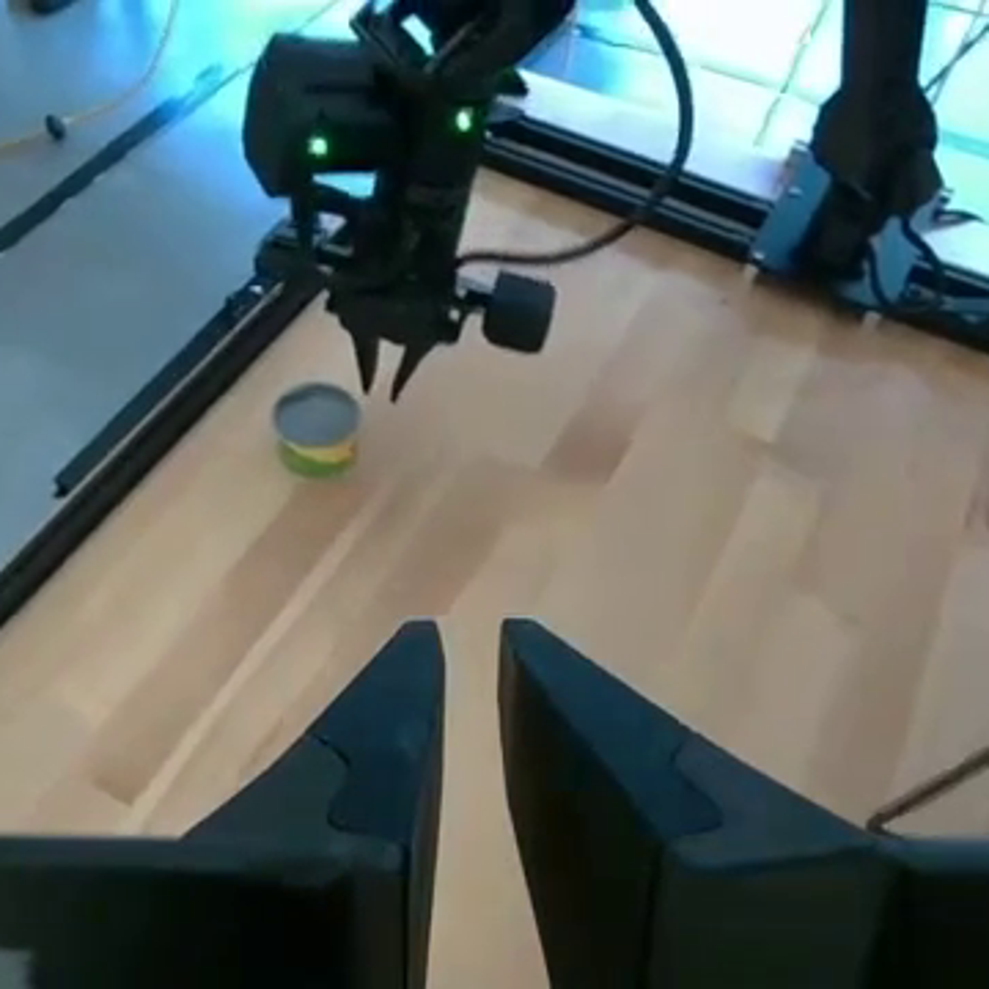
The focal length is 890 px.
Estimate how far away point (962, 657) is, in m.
0.58
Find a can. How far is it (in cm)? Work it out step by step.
Position in the image: (320, 407)
Endpoints: (315, 383), (315, 476)
Span in the image = 476 - 383 = 93 px
Actual span ~ 7.2 cm
Distance = focal length * actual span / span in the image = 890 * 7.2 / 93 = 68.9 cm
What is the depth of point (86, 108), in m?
2.37
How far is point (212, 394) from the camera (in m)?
0.69
